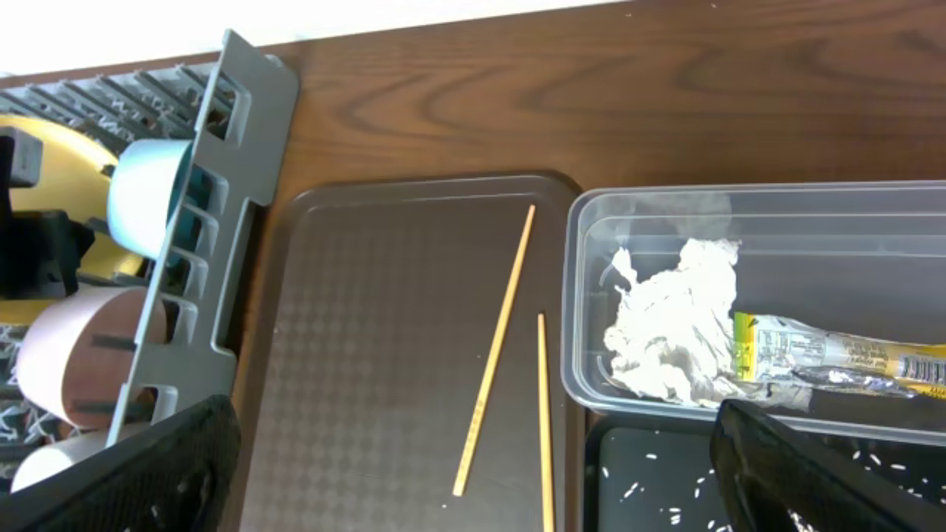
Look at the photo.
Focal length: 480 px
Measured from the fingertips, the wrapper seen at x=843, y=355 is 0.31 meters away.
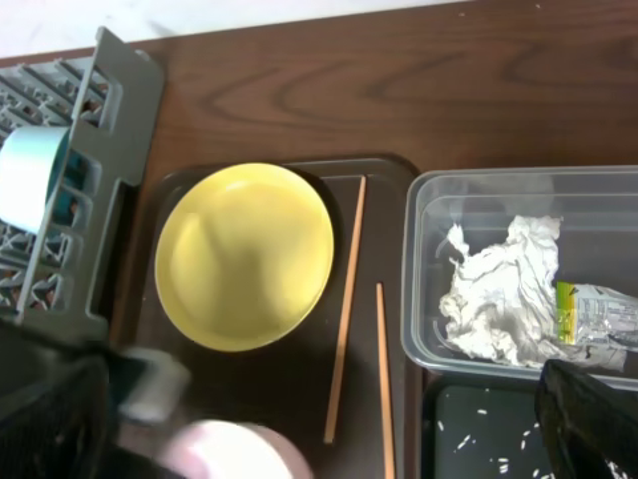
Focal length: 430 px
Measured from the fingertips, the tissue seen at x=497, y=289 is 0.28 meters away.
